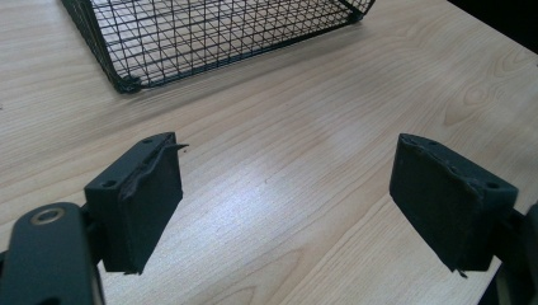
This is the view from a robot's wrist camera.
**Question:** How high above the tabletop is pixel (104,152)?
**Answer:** Around 0.0 cm.

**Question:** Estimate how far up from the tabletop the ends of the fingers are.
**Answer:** Around 9.7 cm.

